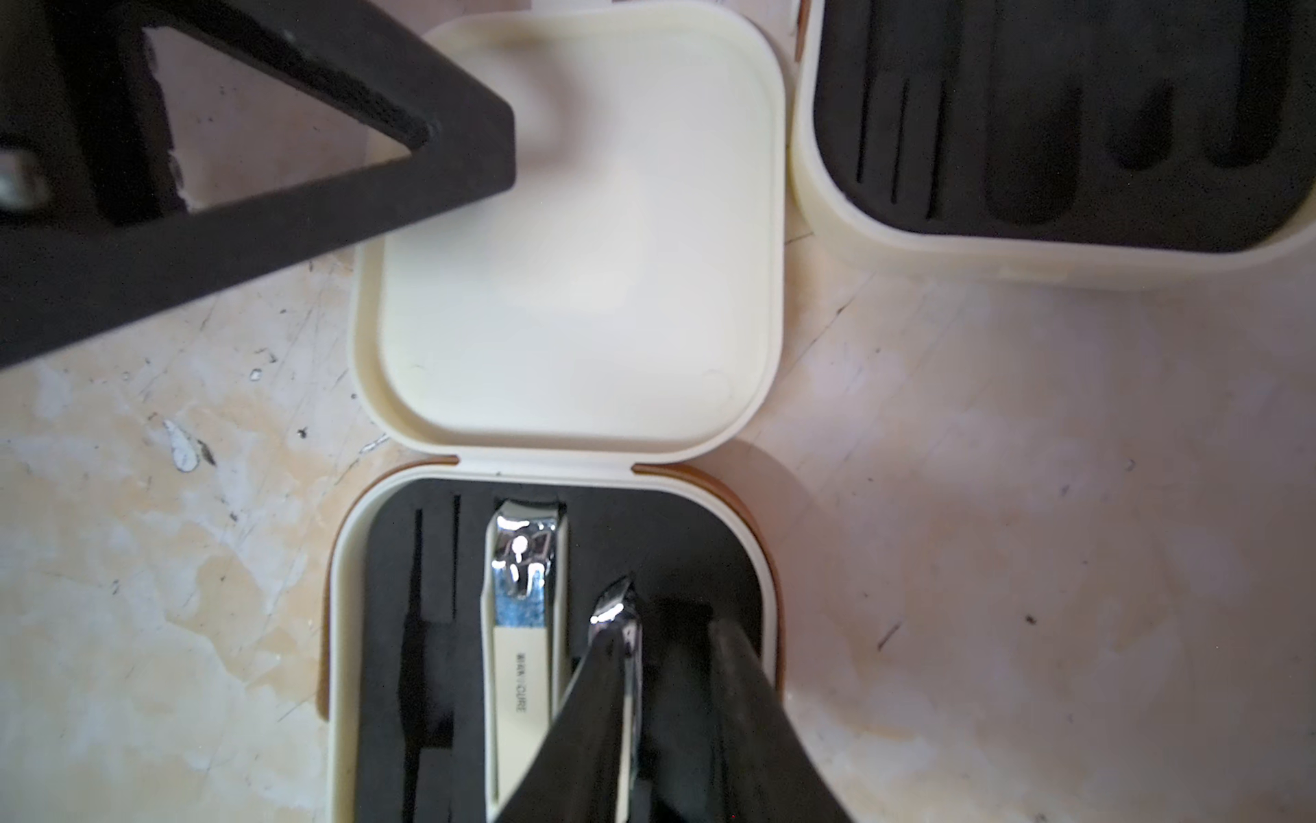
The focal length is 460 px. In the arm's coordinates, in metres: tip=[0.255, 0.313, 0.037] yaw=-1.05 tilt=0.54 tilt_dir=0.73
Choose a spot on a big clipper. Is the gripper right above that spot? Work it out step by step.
Big clipper: at (524, 606)
Where the gripper would land: (668, 641)
Offset right in the picture ~ -0.034 m
Offset up in the picture ~ 0.008 m
Picture right, in the arm's axes = (cos(yaw), sin(yaw)) = (cos(-1.05), sin(-1.05)) = (0.498, -0.867)
Picture up, in the arm's axes = (-sin(yaw), cos(yaw)) = (0.867, 0.498)
Move = offset right * picture right + offset up * picture up = -0.034 * (0.498, -0.867) + 0.008 * (0.867, 0.498) = (-0.010, 0.033) m
Target = tip + move = (0.255, 0.313) + (-0.010, 0.033) = (0.245, 0.346) m
Length of the move = sqrt((-0.010)**2 + 0.033**2) = 0.034 m
Lined up (within 0.02 m)? 0.034 >= 0.02, so no
